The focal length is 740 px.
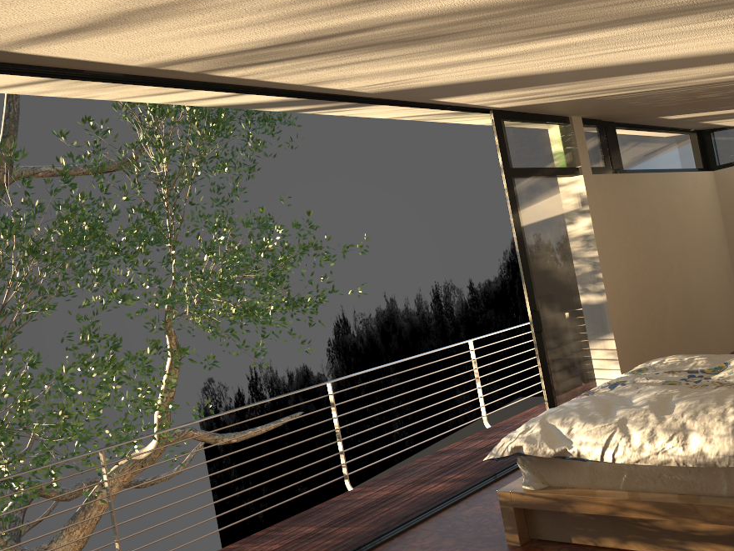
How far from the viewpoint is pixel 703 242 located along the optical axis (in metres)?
7.57

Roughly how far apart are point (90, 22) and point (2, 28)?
0.96 ft

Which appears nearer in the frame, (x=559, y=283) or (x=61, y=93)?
(x=61, y=93)

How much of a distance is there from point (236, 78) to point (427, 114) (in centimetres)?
217

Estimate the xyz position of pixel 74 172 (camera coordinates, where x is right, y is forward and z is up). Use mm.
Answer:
(-4561, 11831, 1606)

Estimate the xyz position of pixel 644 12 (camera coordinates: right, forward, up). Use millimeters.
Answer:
(1042, 2698, 989)

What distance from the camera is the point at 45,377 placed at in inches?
251

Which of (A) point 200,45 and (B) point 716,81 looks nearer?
(A) point 200,45

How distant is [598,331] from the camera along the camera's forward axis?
5870mm

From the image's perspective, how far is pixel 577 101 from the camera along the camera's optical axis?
5104mm

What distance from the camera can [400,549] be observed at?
382 cm

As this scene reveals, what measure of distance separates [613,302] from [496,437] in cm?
149

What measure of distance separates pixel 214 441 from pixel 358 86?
9.25 metres

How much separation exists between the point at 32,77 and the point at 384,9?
1755mm

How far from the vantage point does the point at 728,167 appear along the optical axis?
801 cm

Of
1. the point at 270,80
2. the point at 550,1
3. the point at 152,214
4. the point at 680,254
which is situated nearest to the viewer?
the point at 550,1

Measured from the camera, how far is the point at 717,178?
8.04 m

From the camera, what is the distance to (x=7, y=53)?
2848 mm

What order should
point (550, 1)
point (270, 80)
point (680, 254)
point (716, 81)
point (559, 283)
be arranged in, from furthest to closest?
point (680, 254) → point (559, 283) → point (716, 81) → point (270, 80) → point (550, 1)

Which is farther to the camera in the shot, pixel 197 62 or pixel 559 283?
pixel 559 283

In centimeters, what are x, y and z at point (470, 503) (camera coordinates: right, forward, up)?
(61, 436, -135)

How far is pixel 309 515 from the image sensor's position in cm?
475

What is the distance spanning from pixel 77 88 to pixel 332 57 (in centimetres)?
134
